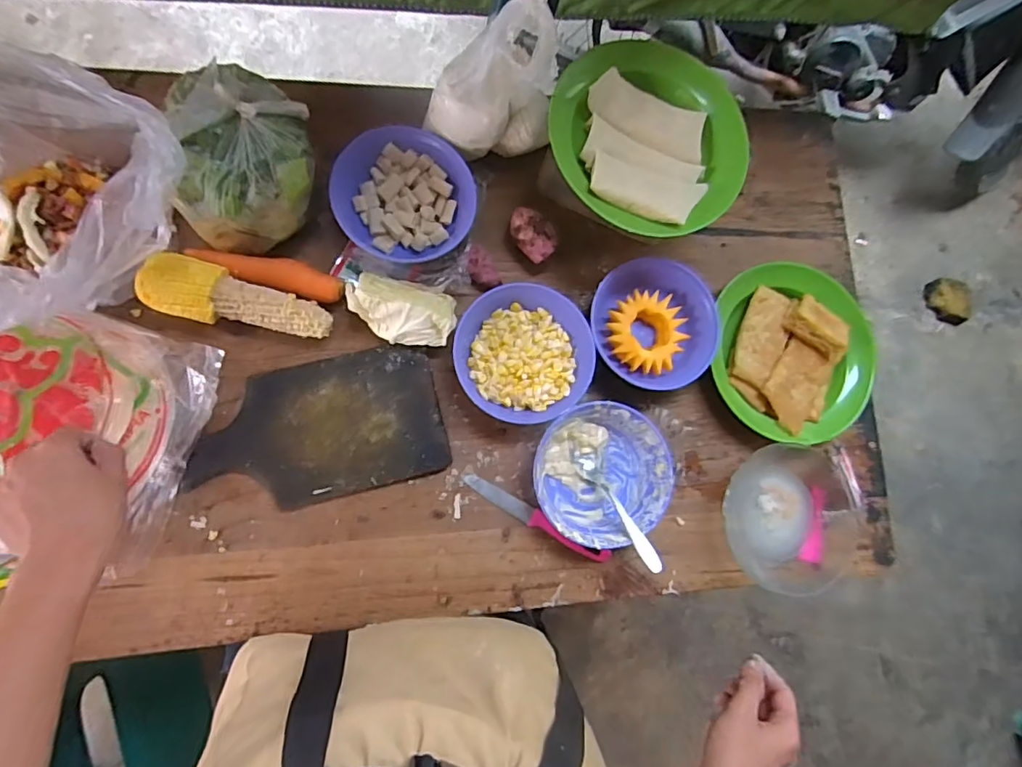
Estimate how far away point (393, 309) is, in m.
0.54
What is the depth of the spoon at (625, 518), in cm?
58.2
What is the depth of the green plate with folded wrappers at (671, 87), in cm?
57.1
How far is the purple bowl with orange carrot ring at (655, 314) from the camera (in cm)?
62.9
